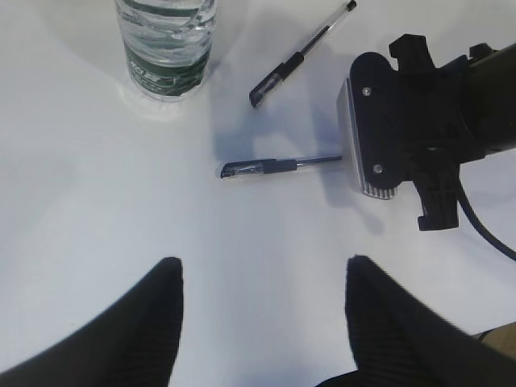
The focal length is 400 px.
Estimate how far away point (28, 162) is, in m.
0.305
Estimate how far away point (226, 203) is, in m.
0.337
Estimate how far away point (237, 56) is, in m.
0.359
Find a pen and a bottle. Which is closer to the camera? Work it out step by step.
Pen: at (285, 68), depth ≈ 36.2 cm
Bottle: at (167, 34), depth ≈ 23.2 cm
Comparison: 23.2 < 36.2
Closer to the camera: bottle
